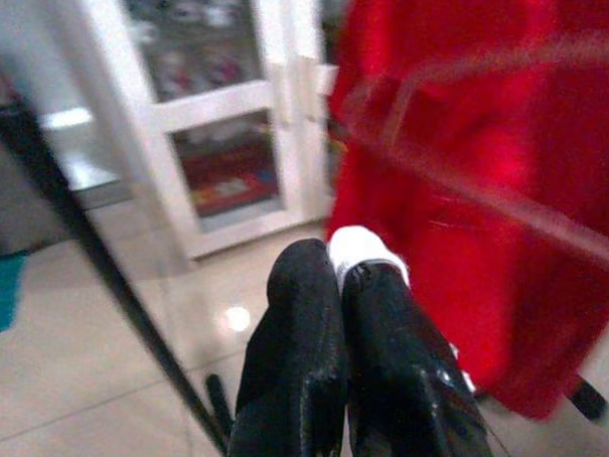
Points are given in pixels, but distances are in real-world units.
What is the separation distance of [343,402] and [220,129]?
0.997 metres

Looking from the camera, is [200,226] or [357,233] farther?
[200,226]

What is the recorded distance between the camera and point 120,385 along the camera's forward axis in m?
0.891

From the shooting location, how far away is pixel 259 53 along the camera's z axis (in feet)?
2.922

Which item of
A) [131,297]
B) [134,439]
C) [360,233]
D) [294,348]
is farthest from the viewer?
[134,439]

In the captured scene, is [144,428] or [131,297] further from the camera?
[144,428]

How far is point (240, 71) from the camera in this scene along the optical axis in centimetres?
96.8

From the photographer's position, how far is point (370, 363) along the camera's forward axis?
0.062 m

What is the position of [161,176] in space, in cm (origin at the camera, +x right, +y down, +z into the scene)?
(-33.5, -12.1, 95.5)

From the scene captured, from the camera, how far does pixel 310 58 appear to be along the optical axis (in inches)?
35.95

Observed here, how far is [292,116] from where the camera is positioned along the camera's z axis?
38.95 inches

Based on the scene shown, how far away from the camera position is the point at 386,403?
2.37 inches

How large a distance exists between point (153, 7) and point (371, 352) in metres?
1.020

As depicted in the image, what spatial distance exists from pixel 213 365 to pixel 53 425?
1.128ft

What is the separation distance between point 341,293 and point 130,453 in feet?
2.966

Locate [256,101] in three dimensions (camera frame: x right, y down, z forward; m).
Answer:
(-0.111, -0.292, 0.940)

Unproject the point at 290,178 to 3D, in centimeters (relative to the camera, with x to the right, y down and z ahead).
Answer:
(-3.8, -13.2, 109.4)

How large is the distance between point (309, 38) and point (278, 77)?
105mm

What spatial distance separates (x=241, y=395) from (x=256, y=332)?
0.011 metres

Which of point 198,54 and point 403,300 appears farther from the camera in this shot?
point 198,54

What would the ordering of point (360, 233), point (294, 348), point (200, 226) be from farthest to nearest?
point (200, 226) > point (360, 233) > point (294, 348)

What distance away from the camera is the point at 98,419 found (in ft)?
2.773

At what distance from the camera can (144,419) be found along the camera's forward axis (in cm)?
83.6
